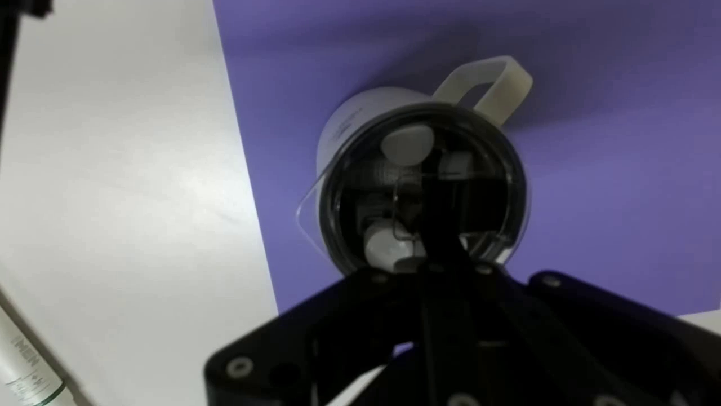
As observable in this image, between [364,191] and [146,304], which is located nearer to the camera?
[364,191]

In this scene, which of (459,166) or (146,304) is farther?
(146,304)

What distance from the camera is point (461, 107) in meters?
0.152

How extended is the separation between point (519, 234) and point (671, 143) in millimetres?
178

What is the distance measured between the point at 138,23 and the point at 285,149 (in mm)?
101

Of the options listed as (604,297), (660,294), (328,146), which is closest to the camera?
(604,297)

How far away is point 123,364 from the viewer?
290mm

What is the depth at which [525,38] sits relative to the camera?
23.9cm

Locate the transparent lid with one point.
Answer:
(380, 170)

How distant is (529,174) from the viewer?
26.7cm

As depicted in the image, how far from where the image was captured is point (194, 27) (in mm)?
224

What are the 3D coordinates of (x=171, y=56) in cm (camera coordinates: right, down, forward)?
(-10.5, -8.2, 22.8)

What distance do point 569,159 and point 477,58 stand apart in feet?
0.298

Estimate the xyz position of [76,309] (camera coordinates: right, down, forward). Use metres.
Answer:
(-0.189, 0.069, 0.273)

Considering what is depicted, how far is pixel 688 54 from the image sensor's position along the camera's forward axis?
25.0 centimetres

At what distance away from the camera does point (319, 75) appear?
0.777 ft

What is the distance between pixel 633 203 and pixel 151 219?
316 millimetres

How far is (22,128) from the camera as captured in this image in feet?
0.767
